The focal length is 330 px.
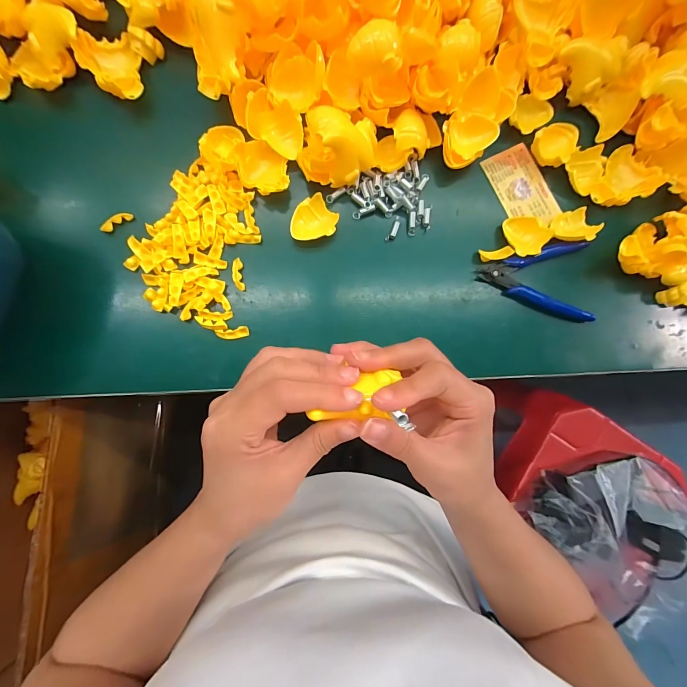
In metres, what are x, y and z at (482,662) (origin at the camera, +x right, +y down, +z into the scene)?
(0.075, 0.173, 0.180)

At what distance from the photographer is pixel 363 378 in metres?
0.190

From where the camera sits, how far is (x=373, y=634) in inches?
7.59

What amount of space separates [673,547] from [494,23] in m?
0.736

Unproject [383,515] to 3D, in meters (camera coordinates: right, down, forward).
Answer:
(0.039, 0.169, 0.326)

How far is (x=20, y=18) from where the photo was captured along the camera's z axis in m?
0.290

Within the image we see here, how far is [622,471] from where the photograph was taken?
20.71 inches

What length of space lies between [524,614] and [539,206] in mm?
374

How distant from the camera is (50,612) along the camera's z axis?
0.318 m

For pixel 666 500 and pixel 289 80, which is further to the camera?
pixel 666 500

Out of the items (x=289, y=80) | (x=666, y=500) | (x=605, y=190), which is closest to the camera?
(x=289, y=80)

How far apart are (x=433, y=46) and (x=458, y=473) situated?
0.339 meters

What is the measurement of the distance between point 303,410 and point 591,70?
1.393 ft

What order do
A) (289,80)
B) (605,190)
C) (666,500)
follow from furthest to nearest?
(666,500) > (605,190) > (289,80)

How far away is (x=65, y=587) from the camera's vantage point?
0.334 metres

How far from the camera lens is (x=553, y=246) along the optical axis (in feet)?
1.074

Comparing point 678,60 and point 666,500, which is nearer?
point 678,60

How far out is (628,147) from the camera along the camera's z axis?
343 millimetres

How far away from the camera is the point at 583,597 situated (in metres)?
0.286

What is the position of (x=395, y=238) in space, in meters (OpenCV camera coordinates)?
(0.052, -0.104, 0.329)

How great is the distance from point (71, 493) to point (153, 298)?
22.7 centimetres

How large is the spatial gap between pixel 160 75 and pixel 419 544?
20.66 inches
